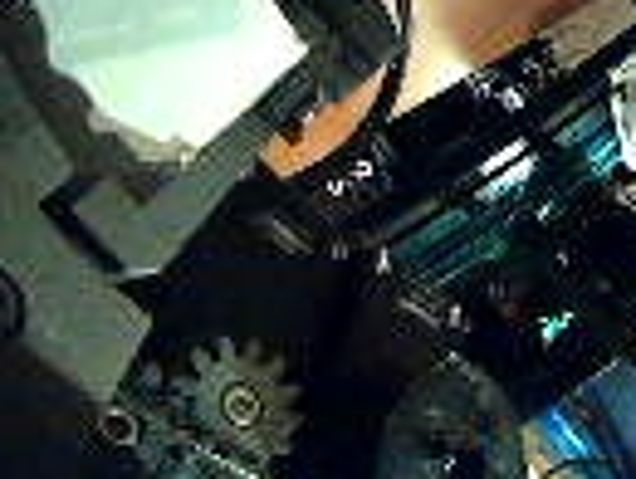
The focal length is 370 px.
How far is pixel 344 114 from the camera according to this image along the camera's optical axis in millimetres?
235

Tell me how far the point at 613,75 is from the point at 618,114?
5.4 centimetres

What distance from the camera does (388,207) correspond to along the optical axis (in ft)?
1.24

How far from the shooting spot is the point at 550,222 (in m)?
0.41

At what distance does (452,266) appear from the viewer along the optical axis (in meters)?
0.43

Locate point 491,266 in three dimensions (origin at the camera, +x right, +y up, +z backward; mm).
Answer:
(197, -44, -440)

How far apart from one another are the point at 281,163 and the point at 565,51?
1.13 metres

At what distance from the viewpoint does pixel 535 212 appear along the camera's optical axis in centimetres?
39.4

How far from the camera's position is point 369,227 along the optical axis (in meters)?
0.38

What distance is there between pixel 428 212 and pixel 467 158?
0.07 m

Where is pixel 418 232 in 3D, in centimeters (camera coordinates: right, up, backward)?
(9.8, 0.5, -38.4)

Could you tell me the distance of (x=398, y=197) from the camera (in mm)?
377

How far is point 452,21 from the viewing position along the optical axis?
0.19 m

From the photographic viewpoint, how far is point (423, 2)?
0.606ft

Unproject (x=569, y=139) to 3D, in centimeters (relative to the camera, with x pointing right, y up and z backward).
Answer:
(26.1, 8.5, -33.0)
